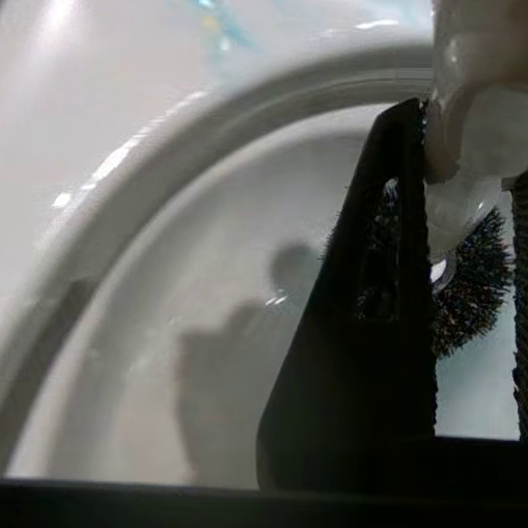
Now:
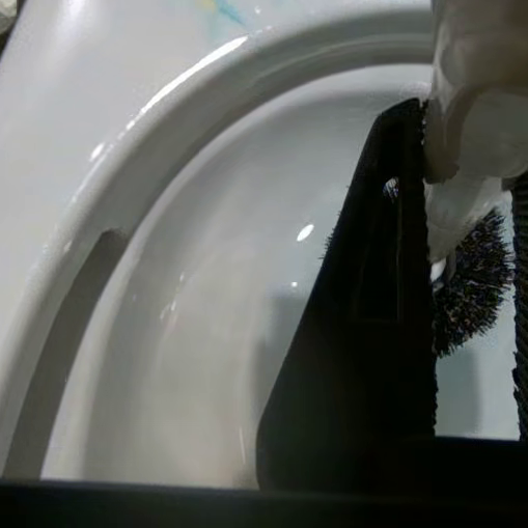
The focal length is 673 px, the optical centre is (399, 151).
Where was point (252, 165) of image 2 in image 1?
[237, 207]
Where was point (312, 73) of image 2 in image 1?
[315, 108]
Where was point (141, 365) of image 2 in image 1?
[98, 436]
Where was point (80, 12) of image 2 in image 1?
[63, 25]
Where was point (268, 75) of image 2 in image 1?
[269, 108]
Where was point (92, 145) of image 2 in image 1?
[70, 178]
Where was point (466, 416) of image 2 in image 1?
hidden
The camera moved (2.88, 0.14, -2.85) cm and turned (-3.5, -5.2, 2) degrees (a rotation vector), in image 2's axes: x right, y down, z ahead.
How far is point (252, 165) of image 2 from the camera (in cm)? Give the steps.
In image 1: (237, 207)
Lens distortion: small
With the camera's turn undone = (237, 207) rotated by (3.5, 5.2, -2) degrees = (302, 170)
Parallax in x = 302 − 252 = 50 px
Pixels from centre = 302 − 399 = -97 px
Depth = (focal length × move right − pixels from centre × move ahead) ÷ parallax = (673 × 2.88 − (-97) × (-2.85)) ÷ 50 = (1938.24 − 276.45) ÷ 50 = 1661.79 ÷ 50 = 33.2 cm
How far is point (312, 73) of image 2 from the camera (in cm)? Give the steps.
In image 1: (315, 108)
Lens distortion: small
With the camera's turn undone = (315, 108) rotated by (3.5, 5.2, -2) degrees = (374, 69)
Parallax in x = 374 − 312 = 62 px
Pixels from centre = 374 − 399 = -25 px
Depth = (focal length × move right − pixels from centre × move ahead) ÷ parallax = (673 × 2.88 − (-25) × (-2.85)) ÷ 62 = (1938.24 − 71.25) ÷ 62 = 1866.99 ÷ 62 = 30.1 cm
